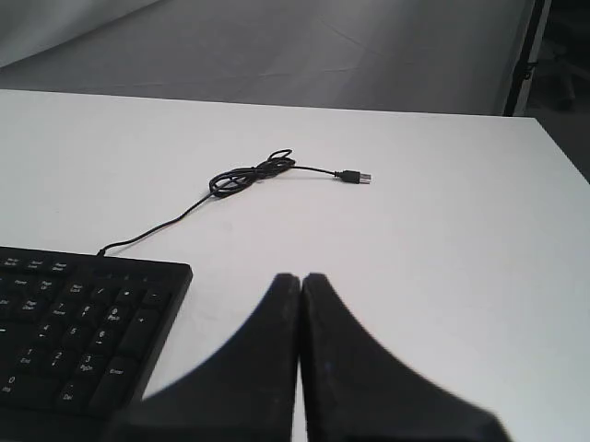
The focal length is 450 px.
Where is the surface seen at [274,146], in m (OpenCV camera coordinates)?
(-0.025, -0.071, 0.573)

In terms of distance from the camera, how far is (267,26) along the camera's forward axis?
106.7cm

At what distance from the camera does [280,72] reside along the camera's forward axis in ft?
3.700

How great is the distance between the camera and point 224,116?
64.4 cm

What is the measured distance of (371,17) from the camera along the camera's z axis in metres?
1.015

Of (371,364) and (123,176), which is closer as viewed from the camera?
(371,364)

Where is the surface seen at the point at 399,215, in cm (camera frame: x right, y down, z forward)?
(10.6, 1.3, 45.8)

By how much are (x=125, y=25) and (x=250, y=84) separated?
1.041 ft

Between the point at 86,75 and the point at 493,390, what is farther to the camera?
the point at 86,75

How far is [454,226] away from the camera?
445 millimetres

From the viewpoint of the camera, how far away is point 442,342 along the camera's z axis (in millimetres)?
330

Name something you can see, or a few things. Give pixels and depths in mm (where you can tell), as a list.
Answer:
- keyboard [84, 332]: 292 mm
- cable [250, 176]
- dark frame post [521, 70]: 1046 mm

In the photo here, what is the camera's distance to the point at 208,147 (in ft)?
1.853

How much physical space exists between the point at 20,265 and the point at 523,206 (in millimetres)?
465

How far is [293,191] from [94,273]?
22.1 centimetres

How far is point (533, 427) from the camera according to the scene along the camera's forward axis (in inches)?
10.96

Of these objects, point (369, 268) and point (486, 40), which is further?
point (486, 40)

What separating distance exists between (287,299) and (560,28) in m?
3.034
